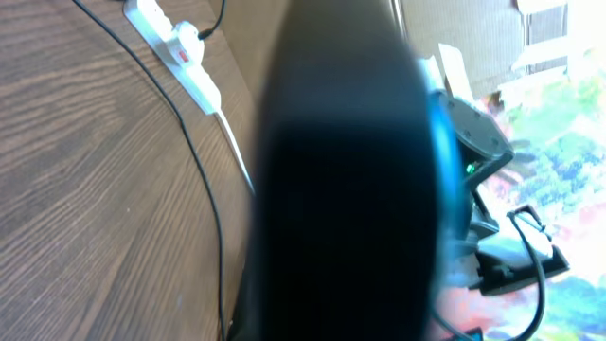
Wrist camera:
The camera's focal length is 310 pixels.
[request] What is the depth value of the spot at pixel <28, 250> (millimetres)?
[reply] About 216 mm.
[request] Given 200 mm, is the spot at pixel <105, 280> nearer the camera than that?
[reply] no
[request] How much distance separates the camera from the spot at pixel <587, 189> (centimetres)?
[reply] I'd say 106.9 cm.
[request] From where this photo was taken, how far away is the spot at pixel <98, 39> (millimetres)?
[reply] That's 348 mm.
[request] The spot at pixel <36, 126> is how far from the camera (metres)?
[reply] It's 0.248 m away.
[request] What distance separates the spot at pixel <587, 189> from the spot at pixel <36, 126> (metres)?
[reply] Just about 1.469 m.
